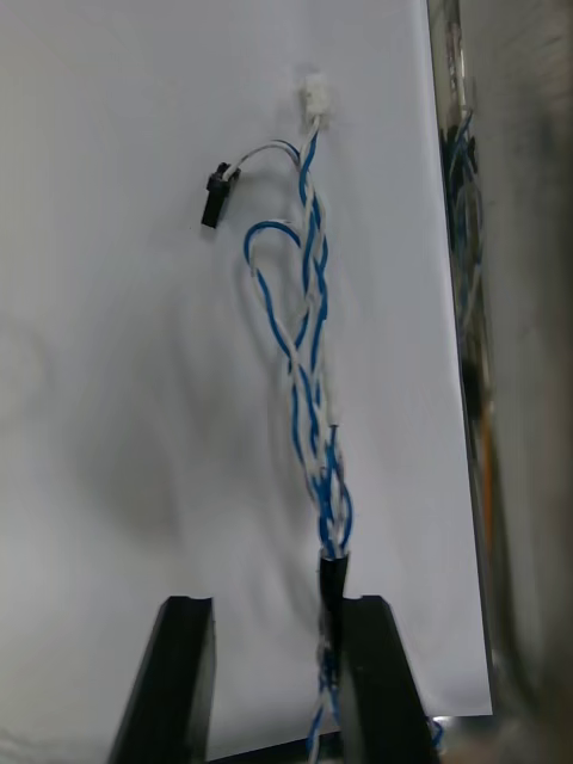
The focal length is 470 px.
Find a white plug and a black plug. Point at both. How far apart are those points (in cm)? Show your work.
White plug: pixel (316, 97), depth ≈ 9.5 cm
Black plug: pixel (215, 198), depth ≈ 9.7 cm
Difference in the image plane ≈ 2.9 cm
Depth difference = 9.7 − 9.5 = 0.2 cm
Distance = √(difference in the image plane² + depth difference²) = √(2.9² + 0.2²) = 2.9 cm
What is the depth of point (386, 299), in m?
0.108
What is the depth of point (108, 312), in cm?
10.3
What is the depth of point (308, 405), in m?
0.114
